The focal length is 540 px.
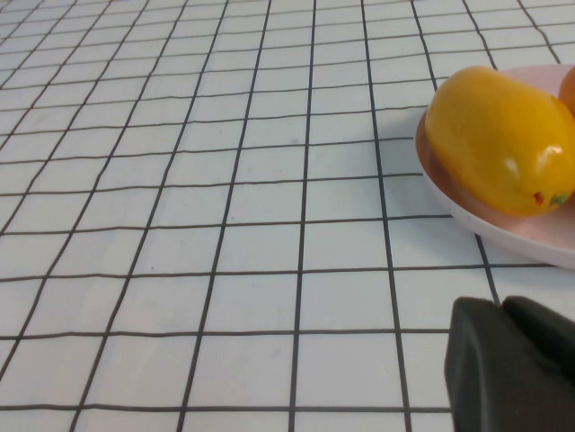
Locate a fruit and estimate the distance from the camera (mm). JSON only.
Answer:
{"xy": [499, 139], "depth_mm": 273}

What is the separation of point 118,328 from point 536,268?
0.708 ft

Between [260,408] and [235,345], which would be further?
[235,345]

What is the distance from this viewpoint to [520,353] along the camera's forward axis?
0.085 metres

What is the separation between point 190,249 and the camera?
1.053 ft

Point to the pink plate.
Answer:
(503, 229)

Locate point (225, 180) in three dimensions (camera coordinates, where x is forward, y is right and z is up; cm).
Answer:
(36.7, -4.0, 2.9)

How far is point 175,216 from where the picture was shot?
34.6 cm

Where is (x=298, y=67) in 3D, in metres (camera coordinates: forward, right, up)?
(0.474, 0.013, 0.135)

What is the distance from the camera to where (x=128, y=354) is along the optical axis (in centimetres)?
27.1

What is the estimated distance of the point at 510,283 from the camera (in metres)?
0.270

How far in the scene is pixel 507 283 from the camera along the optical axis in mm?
270

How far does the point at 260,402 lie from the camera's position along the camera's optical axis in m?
0.241

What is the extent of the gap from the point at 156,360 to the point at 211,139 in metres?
0.194

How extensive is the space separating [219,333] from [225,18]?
41.5 cm

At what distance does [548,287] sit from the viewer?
265 mm

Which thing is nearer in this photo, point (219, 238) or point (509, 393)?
point (509, 393)

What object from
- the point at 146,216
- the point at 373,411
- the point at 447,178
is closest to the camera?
the point at 373,411

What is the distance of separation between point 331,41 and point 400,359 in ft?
1.128
